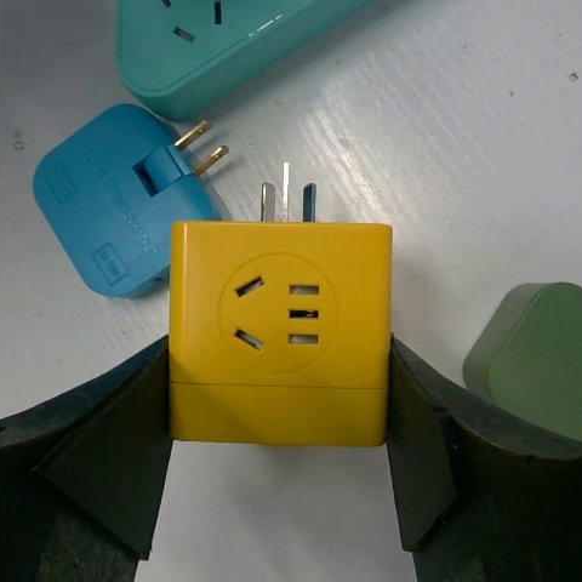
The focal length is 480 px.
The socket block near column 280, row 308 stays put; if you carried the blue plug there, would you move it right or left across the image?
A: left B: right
B
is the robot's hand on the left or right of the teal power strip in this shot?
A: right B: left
A
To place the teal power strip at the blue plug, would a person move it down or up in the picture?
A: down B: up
A
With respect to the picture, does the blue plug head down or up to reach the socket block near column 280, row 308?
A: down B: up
A
